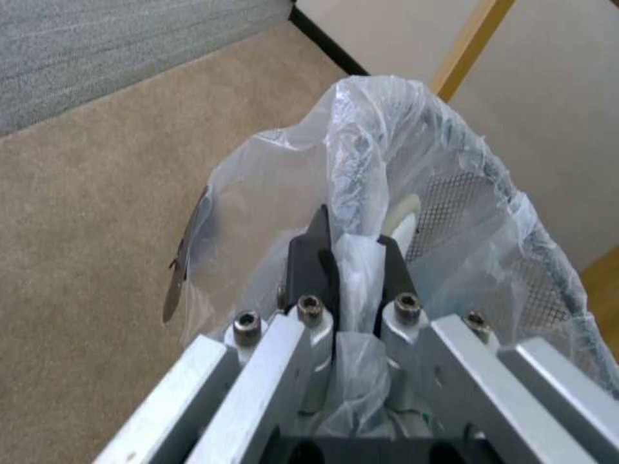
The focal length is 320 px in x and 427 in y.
The spot at x=469, y=200 and the spot at x=66, y=325 differ in depth, and the closer of them is the spot at x=469, y=200.
Of the spot at x=353, y=382 and the plastic bag seen at x=412, y=167, the one in front from the camera's view is the spot at x=353, y=382.
As for the spot at x=60, y=426 and the spot at x=256, y=324, the farther away is the spot at x=60, y=426.
distance from the spot at x=22, y=158 to the spot at x=58, y=174 is roughly 5.1cm
